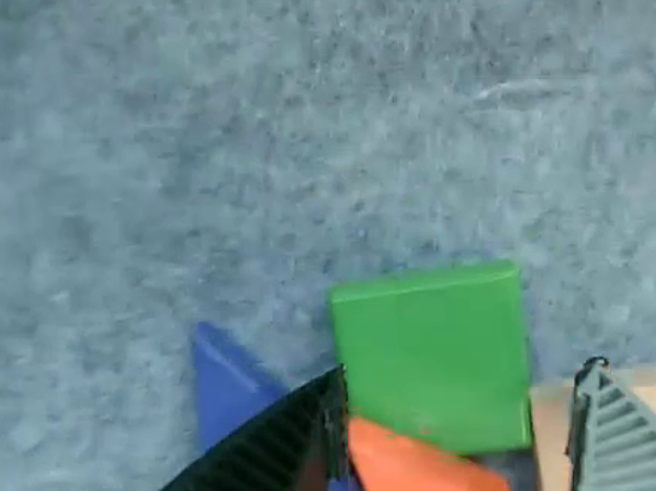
Side to side, the width of the green square is about 0.033 m.
Measured from the camera, the green square is 0.122 m away.
